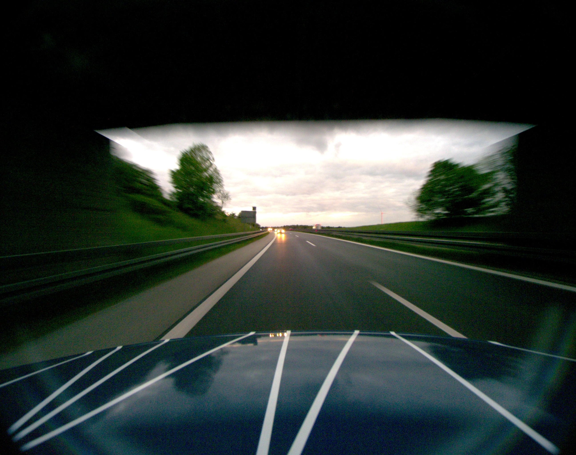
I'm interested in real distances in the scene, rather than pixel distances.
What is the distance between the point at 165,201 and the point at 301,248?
51.7ft

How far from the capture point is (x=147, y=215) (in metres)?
15.6

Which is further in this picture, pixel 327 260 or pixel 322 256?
pixel 322 256

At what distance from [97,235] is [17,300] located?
206 inches

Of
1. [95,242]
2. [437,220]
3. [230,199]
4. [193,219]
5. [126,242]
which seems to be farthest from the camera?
[230,199]

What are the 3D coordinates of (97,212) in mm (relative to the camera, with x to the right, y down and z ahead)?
(-7036, -623, 7415)

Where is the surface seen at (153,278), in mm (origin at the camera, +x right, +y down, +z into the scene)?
(-4604, 1642, 6873)

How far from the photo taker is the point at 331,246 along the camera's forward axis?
53.0 ft

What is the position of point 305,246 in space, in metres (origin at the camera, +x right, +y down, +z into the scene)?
(1.39, 1.38, 16.72)

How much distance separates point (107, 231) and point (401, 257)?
1262 centimetres

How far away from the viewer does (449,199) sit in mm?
29847

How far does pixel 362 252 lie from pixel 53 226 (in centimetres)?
1278

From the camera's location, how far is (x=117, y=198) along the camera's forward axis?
8344 mm

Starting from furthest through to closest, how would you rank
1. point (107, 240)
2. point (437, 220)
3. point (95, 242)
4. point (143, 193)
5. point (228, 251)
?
point (437, 220) > point (143, 193) > point (228, 251) > point (107, 240) > point (95, 242)

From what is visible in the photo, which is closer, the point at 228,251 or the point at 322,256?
the point at 322,256

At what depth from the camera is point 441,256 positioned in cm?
905

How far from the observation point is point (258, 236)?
3273cm

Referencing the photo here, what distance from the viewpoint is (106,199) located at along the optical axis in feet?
25.6

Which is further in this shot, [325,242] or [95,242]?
[325,242]

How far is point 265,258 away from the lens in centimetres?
1130

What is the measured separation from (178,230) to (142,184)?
9.86m

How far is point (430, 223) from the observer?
36.3 meters

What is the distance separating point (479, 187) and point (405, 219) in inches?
898
